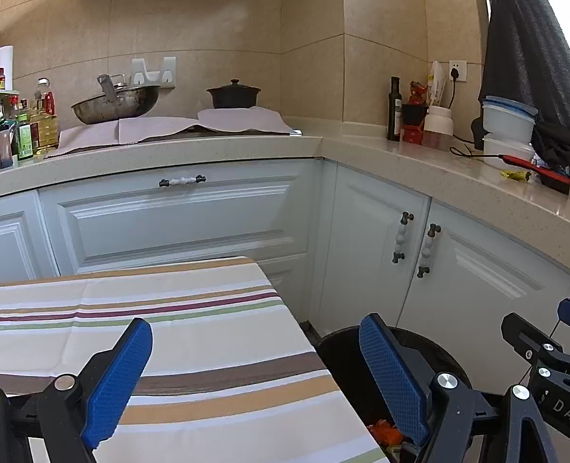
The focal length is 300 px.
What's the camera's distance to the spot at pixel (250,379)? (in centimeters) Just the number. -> 27.2
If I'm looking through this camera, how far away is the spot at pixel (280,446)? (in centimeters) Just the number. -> 20.2
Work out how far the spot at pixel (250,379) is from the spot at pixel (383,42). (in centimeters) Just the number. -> 111.4
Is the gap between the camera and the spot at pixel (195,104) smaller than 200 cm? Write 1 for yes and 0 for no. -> 1
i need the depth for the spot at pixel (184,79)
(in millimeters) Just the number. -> 1085
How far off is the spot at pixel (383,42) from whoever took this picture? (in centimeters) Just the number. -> 87.3
